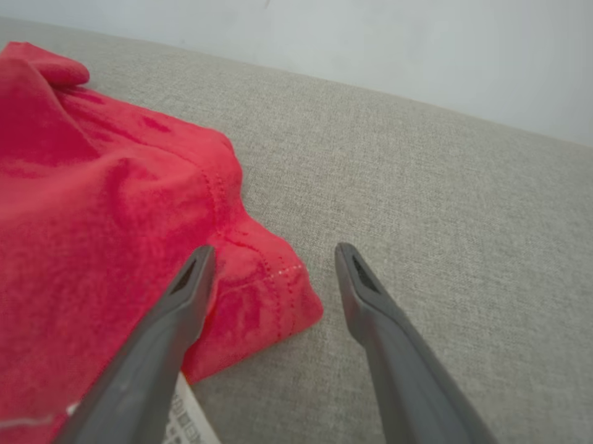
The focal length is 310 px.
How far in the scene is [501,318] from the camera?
12.5 cm

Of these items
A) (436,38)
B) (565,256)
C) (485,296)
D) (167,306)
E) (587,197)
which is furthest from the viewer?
(436,38)

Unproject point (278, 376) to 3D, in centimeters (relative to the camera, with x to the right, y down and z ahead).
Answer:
(-0.6, 4.9, 9.6)

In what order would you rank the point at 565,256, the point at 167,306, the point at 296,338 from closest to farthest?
the point at 167,306 < the point at 296,338 < the point at 565,256

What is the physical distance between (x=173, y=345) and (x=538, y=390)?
0.128m

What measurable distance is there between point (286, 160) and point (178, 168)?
5.9 cm

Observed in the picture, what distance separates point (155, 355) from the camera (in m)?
0.066

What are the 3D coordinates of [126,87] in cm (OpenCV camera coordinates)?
(-10.3, -8.2, 17.7)

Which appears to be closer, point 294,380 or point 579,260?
point 294,380

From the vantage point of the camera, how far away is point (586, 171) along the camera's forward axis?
0.219 meters

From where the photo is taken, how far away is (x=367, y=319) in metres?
0.081

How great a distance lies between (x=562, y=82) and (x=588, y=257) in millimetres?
312

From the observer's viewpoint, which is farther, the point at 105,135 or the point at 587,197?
the point at 587,197

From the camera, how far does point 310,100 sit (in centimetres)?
20.8

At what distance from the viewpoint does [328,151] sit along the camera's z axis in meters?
0.171

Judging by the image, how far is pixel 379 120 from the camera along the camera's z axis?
0.207 meters

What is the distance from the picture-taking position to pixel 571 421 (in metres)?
0.105

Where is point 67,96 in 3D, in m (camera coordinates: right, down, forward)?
(-0.120, -0.066, 0.150)

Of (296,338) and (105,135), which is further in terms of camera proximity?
(105,135)

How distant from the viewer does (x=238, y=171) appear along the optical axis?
0.422 feet

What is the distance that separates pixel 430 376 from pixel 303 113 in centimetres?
16.6

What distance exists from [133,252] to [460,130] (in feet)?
0.737

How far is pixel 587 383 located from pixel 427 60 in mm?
361
